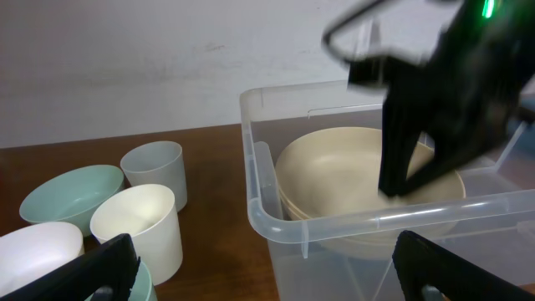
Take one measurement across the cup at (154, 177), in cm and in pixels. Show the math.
Actual size ≈ 6.5 cm
Endpoints: (129, 180), (184, 174)
Size in pixels = √((184 − 129)² + (180 − 174)²) = 55 px
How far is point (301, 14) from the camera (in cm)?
52.4
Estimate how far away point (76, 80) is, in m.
0.54
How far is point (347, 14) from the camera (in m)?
0.53
